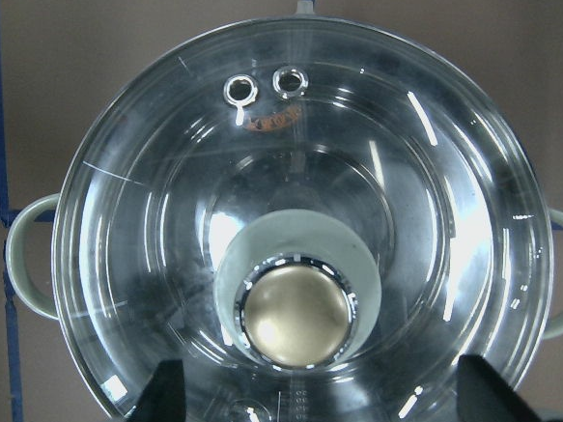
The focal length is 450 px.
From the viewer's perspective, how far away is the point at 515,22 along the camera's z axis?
32.4 cm

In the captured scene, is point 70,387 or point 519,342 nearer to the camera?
point 519,342

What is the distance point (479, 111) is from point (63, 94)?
299 millimetres

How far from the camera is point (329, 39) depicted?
0.663ft

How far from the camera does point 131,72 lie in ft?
1.115

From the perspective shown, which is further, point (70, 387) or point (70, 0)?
point (70, 387)

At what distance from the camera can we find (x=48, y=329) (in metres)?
0.369

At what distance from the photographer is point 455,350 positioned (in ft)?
0.761

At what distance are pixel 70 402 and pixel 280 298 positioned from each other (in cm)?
30.9

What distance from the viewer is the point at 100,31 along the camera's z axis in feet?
1.107

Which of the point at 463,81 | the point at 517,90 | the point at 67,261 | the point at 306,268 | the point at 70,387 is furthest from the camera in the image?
the point at 70,387

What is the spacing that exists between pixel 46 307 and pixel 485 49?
336 millimetres

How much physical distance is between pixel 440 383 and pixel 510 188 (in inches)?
4.15

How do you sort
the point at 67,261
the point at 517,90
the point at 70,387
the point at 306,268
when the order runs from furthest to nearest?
the point at 70,387 → the point at 517,90 → the point at 67,261 → the point at 306,268

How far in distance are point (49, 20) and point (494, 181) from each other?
0.333 metres

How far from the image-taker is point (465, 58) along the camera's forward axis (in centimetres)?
32.8

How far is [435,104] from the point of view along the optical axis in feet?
0.682

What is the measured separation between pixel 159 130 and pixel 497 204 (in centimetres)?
17.0

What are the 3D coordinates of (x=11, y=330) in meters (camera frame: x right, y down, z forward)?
(-0.223, 0.099, 0.371)

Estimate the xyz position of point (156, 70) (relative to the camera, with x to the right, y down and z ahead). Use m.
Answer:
(-0.058, -0.066, 0.208)

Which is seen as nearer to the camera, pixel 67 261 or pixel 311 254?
pixel 311 254

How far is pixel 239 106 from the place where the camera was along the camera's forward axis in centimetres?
23.1

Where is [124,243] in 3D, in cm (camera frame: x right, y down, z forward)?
(-8.3, 1.7, 23.6)
